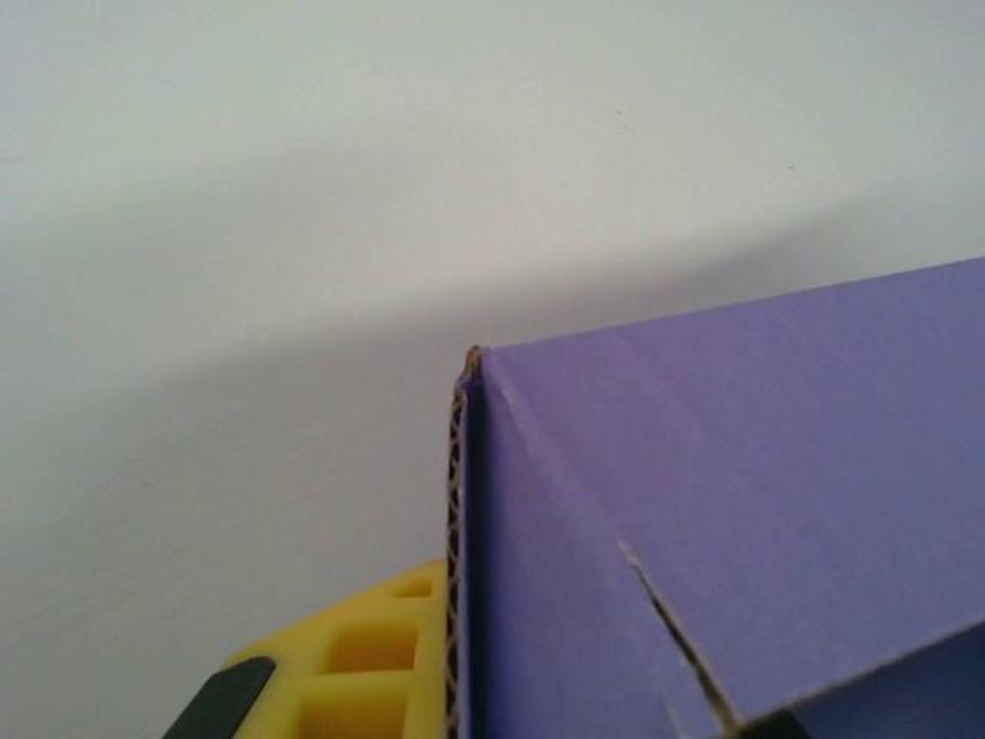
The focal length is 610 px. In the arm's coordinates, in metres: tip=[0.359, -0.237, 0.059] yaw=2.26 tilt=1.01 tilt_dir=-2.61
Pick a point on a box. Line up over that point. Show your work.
Box: at (621, 576)
Where the gripper would land: (500, 593)
Gap right in the image ≈ 0.003 m
Gap up in the image ≈ -0.005 m, after correcting for the viewing angle (in raw pixels, the point is above the landing spot)
Image right, in the arm's axes = (cos(yaw), sin(yaw)) = (cos(2.26), sin(2.26)) = (-0.636, 0.772)
Image up, in the arm's axes = (-sin(yaw), cos(yaw)) = (-0.772, -0.636)
Move = gap right × image right + gap up × image up = 0.003 × (-0.636, 0.772) + (-0.005) × (-0.772, -0.636) = (0.002, 0.005) m
Target = tip + move = (0.359, -0.237) + (0.002, 0.005) = (0.361, -0.232) m
Length of the move = √(0.002² + 0.005²) = 0.005 m
Lined up before the move (within 0.02 m)? 0.005 < 0.02, so yes
